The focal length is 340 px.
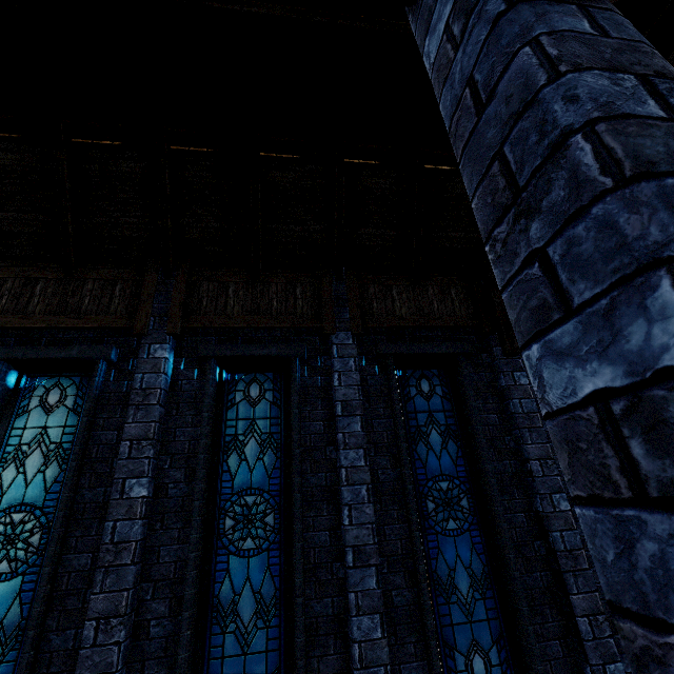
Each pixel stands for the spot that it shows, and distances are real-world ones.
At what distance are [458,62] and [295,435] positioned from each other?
4.68m

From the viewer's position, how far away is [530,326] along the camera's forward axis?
948mm

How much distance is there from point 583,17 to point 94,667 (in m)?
6.21

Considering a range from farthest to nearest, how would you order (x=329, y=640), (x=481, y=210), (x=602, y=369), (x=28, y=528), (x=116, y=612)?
(x=28, y=528)
(x=329, y=640)
(x=116, y=612)
(x=481, y=210)
(x=602, y=369)

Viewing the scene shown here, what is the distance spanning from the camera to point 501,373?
594 centimetres

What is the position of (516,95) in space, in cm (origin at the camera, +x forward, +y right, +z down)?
(100, 53, -72)

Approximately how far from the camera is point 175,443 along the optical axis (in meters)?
4.93

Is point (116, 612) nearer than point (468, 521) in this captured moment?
Yes

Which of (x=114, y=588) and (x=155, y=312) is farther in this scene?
(x=155, y=312)

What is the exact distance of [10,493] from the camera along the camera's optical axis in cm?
460

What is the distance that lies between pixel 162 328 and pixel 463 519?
561 cm

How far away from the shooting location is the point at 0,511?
4.50 m

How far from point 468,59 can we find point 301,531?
16.6ft

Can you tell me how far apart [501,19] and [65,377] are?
6671 mm

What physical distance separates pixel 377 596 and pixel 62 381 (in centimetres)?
558

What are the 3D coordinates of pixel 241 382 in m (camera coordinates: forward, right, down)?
(5.70, -1.61, 0.77)

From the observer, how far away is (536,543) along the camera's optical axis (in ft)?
16.4

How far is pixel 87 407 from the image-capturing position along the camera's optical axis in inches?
192

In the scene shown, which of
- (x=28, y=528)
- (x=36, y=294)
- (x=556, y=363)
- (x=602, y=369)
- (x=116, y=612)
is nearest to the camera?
(x=602, y=369)

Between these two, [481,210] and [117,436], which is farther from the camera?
[117,436]

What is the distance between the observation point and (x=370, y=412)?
553cm

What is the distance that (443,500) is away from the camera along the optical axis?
17.4 ft

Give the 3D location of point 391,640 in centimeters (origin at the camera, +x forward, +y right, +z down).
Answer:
(427, 69, 385)
